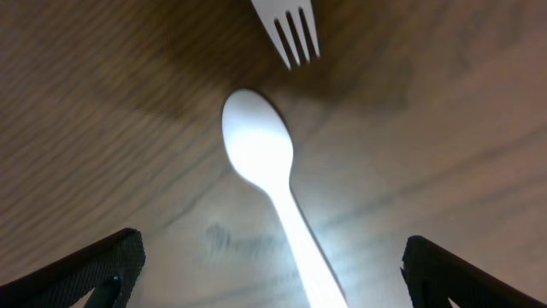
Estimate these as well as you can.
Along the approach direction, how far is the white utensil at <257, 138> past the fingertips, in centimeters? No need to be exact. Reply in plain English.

Depth-wise, along the approach, the white utensil at <257, 138> lies in front of the fingers by 6 cm.

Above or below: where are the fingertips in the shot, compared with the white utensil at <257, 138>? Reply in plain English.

In the shot, the fingertips are below the white utensil at <257, 138>.

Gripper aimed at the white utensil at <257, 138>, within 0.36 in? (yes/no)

No

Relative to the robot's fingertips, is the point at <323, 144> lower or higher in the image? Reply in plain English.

The point at <323, 144> is higher in the image.

